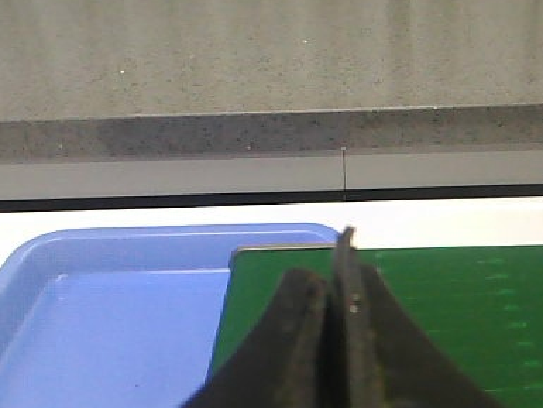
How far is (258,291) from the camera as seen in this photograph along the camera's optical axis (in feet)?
1.42

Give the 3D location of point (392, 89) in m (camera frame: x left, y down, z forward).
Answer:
(-0.113, -0.107, 0.635)

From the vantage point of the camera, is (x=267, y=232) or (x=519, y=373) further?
(x=267, y=232)

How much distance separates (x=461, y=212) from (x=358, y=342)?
0.55m

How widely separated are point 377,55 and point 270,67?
116 mm

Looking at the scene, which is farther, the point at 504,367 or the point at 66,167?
the point at 66,167

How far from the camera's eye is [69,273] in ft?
1.88

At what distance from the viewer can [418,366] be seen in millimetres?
83

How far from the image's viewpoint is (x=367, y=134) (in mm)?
609

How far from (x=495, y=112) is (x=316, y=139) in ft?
0.52

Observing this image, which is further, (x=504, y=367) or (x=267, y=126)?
(x=267, y=126)

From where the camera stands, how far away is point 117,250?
0.57 meters

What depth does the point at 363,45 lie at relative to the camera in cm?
75.0

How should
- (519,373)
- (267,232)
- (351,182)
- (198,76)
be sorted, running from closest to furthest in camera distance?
(519,373) → (267,232) → (351,182) → (198,76)

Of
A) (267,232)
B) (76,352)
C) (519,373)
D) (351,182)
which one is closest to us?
(519,373)

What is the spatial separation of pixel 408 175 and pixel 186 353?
0.27 m

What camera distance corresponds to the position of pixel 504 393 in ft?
1.15

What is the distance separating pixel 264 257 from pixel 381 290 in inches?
14.11

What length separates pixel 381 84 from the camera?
64.7 cm

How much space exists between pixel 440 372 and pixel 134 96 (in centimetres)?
60.2

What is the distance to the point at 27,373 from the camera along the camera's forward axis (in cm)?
48.7

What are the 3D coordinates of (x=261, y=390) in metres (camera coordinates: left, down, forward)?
(0.001, 0.021, 0.081)

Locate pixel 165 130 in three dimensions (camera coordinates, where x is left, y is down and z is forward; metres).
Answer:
(0.094, -0.065, 0.621)
